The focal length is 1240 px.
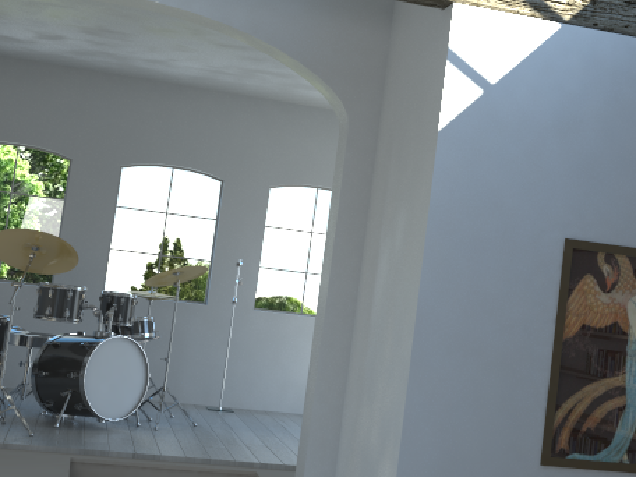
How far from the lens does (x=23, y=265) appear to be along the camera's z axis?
932cm

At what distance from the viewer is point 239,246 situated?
11.9 metres

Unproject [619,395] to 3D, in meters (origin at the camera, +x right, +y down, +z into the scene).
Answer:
(1.41, 0.74, 5.70)

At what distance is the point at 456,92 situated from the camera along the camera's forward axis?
18.3 ft

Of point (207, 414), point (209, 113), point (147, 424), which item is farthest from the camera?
point (209, 113)

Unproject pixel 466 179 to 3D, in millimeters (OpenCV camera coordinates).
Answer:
(675, -269, 5594)

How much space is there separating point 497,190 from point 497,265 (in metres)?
0.35

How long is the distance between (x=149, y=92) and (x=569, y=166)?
6.72m

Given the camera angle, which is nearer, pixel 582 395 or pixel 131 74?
pixel 582 395

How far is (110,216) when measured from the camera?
11667mm

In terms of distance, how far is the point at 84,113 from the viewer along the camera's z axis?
11.6 meters

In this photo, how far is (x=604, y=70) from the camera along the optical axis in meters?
5.72

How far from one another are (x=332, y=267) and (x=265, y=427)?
4075mm

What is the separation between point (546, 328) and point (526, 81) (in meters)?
1.15

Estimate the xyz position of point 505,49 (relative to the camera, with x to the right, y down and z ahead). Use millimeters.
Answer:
(864, -874, 5638)

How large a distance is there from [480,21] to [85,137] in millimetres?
6666

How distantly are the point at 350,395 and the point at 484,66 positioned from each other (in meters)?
2.00

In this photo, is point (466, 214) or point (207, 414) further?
point (207, 414)

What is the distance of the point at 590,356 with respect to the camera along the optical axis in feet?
18.6

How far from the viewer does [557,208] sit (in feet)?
18.6

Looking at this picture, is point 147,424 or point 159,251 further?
point 159,251

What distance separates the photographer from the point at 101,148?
11.7 m

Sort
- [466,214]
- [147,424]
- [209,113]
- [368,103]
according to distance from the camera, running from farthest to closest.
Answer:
[209,113] > [147,424] > [368,103] > [466,214]
